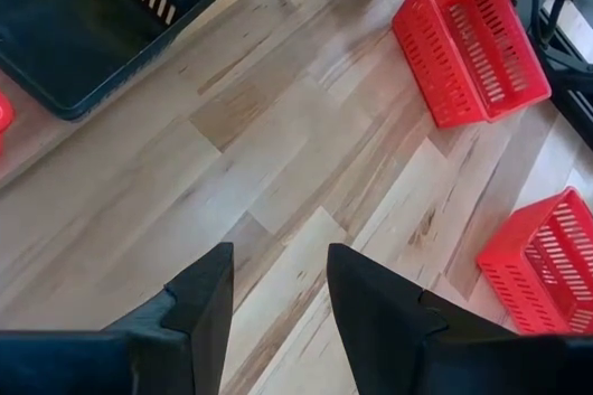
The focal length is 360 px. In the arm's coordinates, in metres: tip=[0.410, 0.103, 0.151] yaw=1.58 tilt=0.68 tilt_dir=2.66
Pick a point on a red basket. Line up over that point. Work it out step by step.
Red basket: pixel (501, 84)
Where the gripper would land: (187, 276)
Error right in the picture ≈ 0.340 m
Error up in the picture ≈ 0.214 m
Picture right, in the arm's axes = (cos(yaw), sin(yaw)) = (cos(1.58), sin(1.58)) = (-0.009, 1.000)
Picture up, in the arm's axes = (-sin(yaw), cos(yaw)) = (-1.000, -0.009)
Move = error right × picture right + error up × picture up = 0.340 × (-0.009, 1.000) + 0.214 × (-1.000, -0.009) = (-0.217, 0.338) m
New position = tip + move = (0.410, 0.103) + (-0.217, 0.338) = (0.193, 0.441) m
Distance to move = √((-0.217)² + 0.338²) = 0.402 m
Lined up to begin with (within 0.02 m)? 0.402 ≥ 0.02, so no
